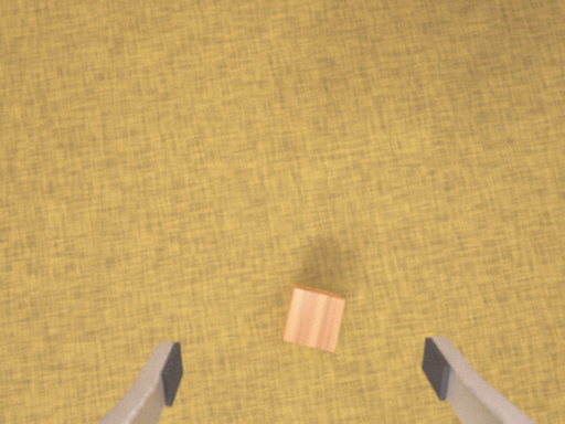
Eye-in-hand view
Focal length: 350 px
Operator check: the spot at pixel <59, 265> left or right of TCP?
Left, judging by the image.
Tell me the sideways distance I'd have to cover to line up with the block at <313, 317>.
Looks like 1.2 centimeters to the right.
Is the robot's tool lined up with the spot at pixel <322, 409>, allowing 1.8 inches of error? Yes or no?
no
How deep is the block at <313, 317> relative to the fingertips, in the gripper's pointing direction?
6.6 centimeters along the approach axis.
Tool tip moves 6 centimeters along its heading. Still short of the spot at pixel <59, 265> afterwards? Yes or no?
yes
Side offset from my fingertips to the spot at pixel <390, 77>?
Maybe 7.5 centimeters to the right.
